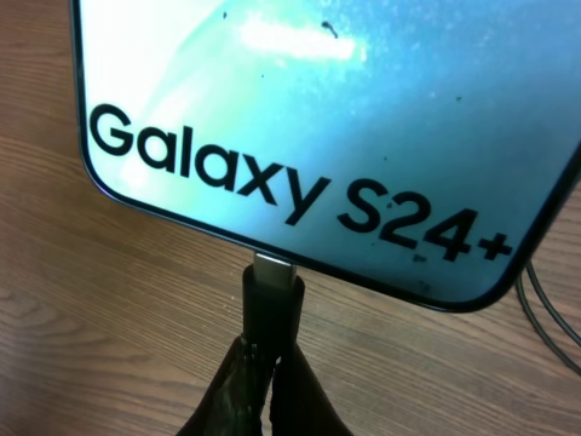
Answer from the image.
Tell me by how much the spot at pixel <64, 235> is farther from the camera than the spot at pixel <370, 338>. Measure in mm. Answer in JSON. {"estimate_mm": 82}
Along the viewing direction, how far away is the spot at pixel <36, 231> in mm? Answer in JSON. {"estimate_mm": 423}
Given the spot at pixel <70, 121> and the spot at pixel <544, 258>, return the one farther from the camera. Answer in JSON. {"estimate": "spot at pixel <70, 121>"}
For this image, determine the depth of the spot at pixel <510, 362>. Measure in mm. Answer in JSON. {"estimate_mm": 310}
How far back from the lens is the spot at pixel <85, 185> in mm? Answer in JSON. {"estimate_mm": 422}
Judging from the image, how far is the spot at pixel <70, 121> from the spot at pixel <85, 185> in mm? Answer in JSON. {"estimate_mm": 85}
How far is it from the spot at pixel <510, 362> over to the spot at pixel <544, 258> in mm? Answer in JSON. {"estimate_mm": 87}
